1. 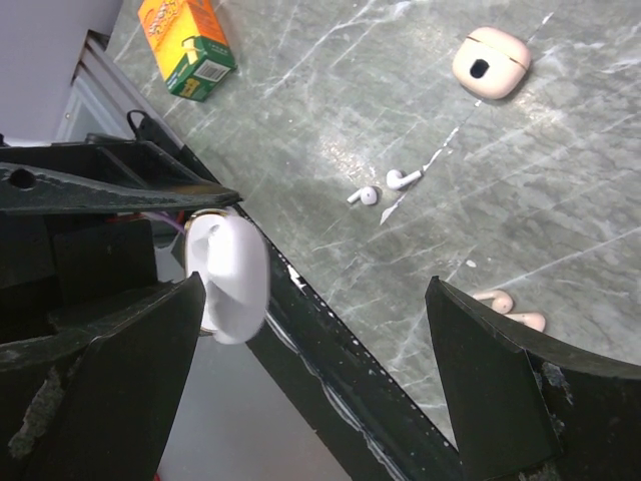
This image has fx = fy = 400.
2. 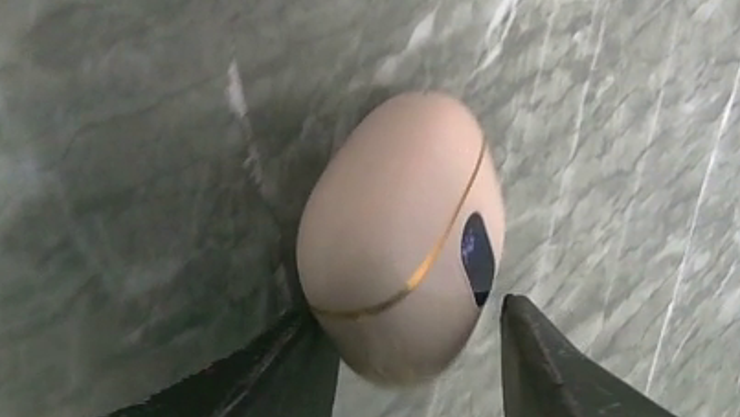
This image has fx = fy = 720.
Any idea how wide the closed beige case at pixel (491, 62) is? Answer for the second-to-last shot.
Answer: 2.1 in
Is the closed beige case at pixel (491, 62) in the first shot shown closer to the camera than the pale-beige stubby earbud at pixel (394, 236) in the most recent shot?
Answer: No
